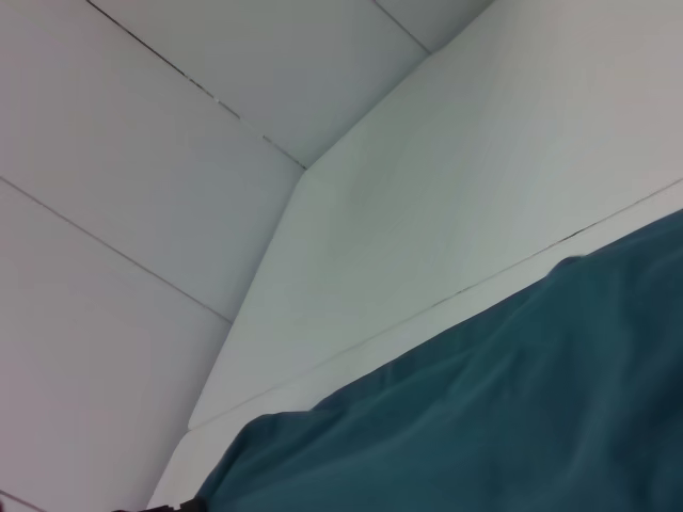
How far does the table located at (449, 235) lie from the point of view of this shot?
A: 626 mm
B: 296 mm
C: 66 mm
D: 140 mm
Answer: A
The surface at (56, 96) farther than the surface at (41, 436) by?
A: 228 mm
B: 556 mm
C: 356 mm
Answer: A
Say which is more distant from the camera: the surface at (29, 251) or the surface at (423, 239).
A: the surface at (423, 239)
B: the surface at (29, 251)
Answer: B
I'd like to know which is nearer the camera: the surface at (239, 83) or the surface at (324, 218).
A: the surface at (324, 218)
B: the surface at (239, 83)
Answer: A
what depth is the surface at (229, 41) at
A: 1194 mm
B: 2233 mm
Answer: A
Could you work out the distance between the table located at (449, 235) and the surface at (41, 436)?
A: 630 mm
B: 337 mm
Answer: A
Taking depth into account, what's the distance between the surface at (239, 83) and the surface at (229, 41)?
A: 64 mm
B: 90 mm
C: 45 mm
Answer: B
